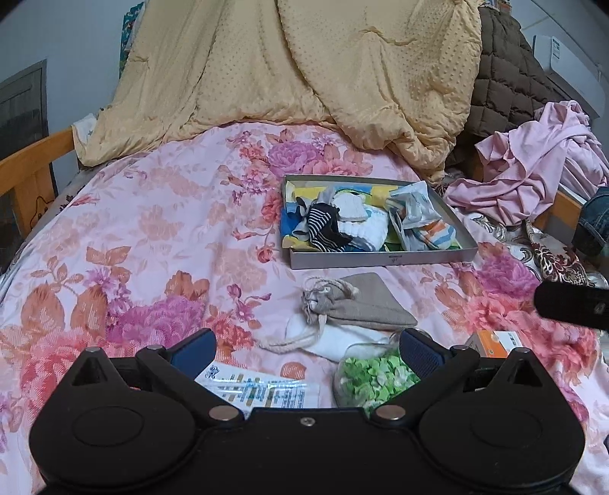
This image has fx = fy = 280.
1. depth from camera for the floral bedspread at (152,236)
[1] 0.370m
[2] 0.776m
[1]
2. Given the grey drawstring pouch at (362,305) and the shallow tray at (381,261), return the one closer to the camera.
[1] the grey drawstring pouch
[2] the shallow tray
[1]
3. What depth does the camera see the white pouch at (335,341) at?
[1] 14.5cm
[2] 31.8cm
[2]
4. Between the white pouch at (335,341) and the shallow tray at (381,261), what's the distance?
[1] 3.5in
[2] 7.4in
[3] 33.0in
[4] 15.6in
[2]
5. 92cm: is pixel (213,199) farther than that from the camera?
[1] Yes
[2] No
[2]
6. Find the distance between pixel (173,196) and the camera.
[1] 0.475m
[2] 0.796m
[1]
